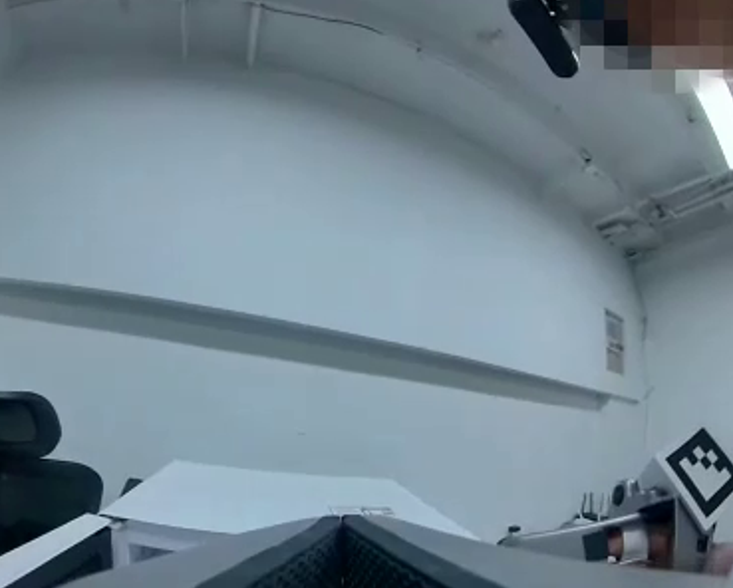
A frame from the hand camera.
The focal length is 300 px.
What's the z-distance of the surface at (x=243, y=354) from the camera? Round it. 4 feet, roughly.
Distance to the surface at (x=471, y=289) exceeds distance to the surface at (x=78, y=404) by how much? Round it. 3 feet more distance.
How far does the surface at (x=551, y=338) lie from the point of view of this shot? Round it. Roughly 6 feet.
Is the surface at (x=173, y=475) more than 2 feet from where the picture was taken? No.
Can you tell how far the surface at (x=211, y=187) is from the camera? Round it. 4 feet.
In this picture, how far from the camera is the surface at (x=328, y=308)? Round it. It's 5 feet away.
